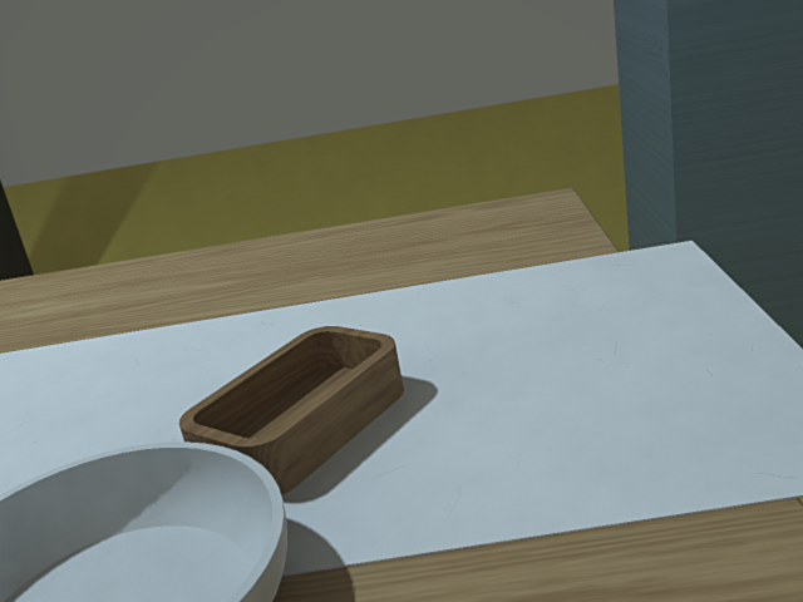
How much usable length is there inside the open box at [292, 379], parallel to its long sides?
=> 9.2 cm
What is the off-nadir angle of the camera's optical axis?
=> 67°
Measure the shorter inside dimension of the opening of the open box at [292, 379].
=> 4.5 cm
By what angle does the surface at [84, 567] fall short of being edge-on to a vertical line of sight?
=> 90°
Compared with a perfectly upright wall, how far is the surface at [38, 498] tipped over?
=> 7°
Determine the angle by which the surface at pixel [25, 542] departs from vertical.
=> 31°
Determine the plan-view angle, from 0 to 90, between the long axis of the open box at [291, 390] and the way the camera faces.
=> 39°
